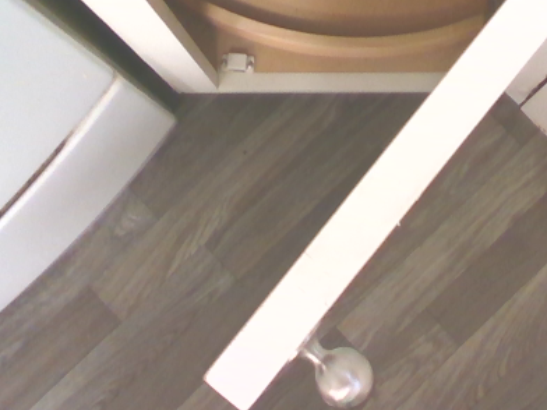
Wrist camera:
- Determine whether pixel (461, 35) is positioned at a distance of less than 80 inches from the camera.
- yes
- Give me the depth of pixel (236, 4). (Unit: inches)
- 38.1 inches or so.
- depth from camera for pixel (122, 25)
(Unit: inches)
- Roughly 29.5 inches.
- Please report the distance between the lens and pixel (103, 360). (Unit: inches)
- 44.2 inches or so.
